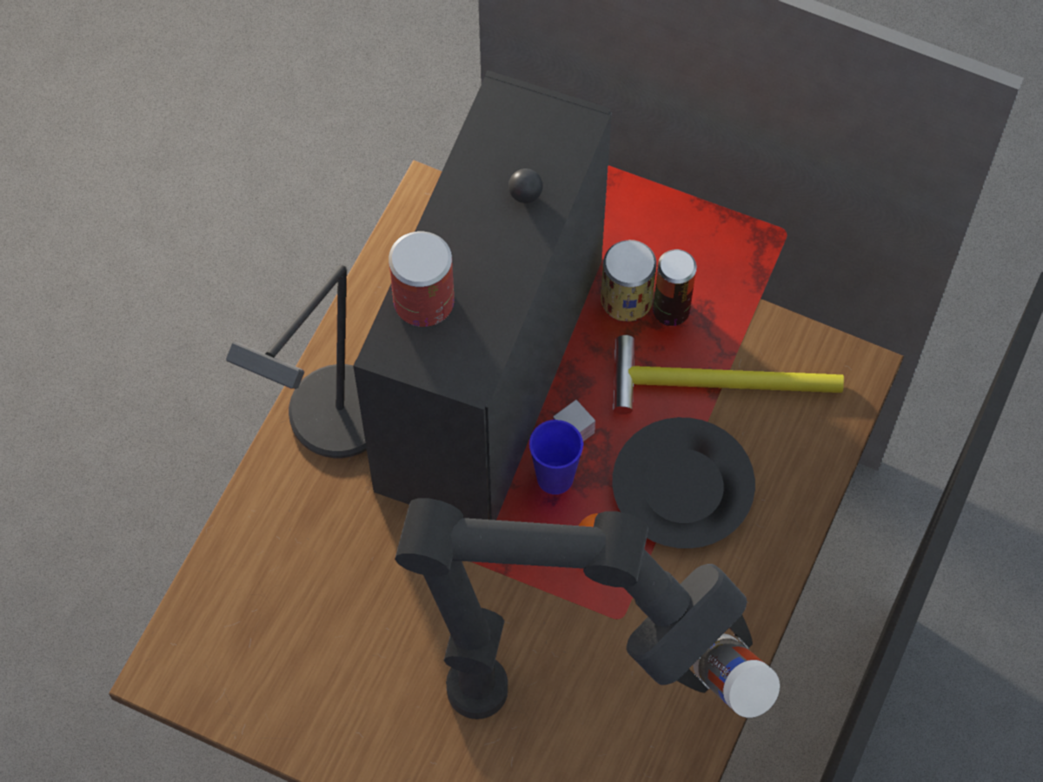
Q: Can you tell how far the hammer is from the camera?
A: That's 2.97 m.
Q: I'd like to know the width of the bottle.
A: About 0.06 m across.
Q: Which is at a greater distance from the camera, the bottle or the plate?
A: The more distant is the plate.
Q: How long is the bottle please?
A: It measures roughly 0.10 m.
